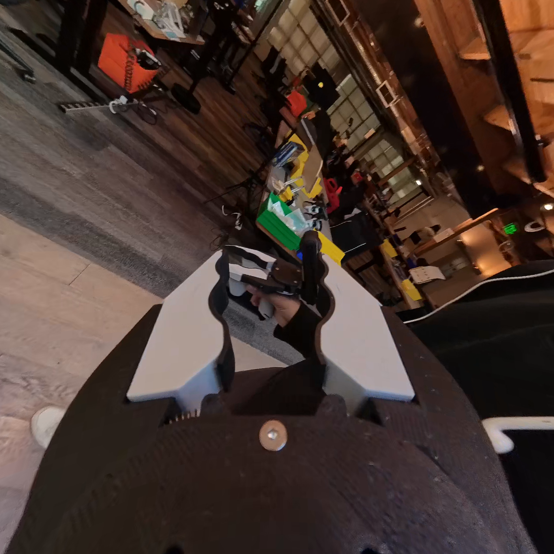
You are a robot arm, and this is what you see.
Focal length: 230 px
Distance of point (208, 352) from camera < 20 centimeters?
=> yes
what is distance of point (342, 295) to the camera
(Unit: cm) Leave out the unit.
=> 9.7
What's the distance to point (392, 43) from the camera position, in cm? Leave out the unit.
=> 403.9
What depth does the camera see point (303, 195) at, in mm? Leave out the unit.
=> 2092
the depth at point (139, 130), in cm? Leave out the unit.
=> 204.5
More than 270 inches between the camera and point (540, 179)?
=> no
